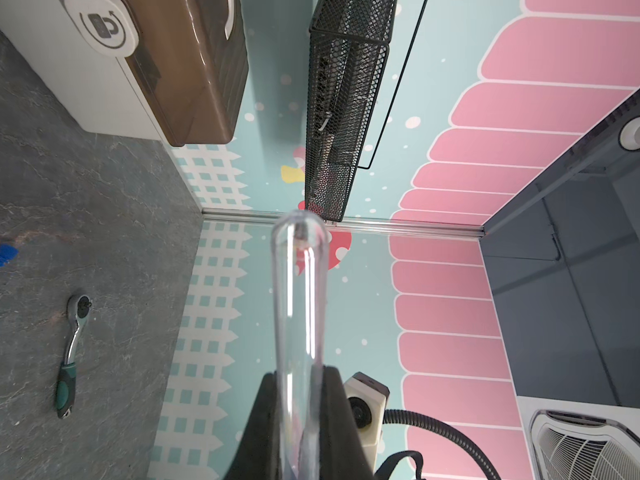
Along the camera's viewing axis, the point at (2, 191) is 10.3 inches out.
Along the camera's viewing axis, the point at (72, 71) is 10.8 inches out.
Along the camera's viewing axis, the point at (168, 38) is 9.8 inches out.
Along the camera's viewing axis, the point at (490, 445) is 29.7 inches out.
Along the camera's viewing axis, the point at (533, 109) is 23.2 inches out.
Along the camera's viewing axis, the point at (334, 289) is 34.6 inches out.
